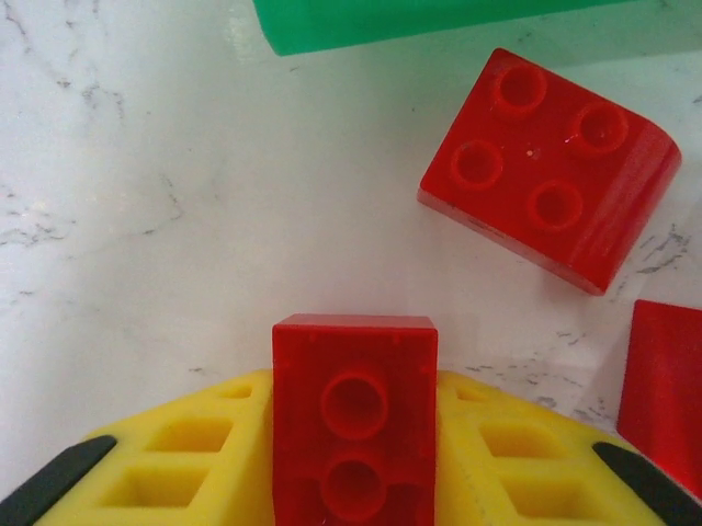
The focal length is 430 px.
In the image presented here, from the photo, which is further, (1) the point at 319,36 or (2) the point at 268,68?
(2) the point at 268,68

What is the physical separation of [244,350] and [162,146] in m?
0.057

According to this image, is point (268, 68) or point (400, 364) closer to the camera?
point (400, 364)

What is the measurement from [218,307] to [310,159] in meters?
0.044

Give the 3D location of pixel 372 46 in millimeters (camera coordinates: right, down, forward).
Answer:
(6, -53, 105)

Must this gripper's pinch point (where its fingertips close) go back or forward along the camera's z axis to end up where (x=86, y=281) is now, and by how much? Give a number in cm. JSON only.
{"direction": "forward", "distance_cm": 1.9}

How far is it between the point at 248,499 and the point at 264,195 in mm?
68

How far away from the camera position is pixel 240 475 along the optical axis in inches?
2.45

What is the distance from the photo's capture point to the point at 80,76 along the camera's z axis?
11.4 cm

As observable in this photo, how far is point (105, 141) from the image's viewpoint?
11.3 centimetres

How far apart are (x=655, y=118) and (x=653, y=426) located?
0.068 meters

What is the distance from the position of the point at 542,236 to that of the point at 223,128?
0.080 meters

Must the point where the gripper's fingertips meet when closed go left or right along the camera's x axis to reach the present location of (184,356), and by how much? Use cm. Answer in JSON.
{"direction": "left", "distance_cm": 4.4}

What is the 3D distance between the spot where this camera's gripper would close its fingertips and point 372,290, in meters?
0.025

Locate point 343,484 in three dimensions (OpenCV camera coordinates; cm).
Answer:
(-0.1, 4.3, 8.1)

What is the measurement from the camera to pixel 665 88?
0.097 meters

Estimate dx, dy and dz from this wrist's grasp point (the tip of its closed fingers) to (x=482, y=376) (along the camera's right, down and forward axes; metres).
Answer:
(0.031, -0.002, 0.007)

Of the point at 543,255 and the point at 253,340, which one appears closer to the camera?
the point at 543,255

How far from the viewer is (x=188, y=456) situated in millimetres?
61

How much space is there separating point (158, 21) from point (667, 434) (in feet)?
0.491

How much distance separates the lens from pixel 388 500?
0.082 m

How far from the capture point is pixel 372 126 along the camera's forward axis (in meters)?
0.105

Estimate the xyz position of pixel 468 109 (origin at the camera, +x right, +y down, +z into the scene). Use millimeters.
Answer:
(23, -30, 83)

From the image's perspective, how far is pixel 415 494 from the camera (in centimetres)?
8.2

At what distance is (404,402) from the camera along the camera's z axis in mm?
82
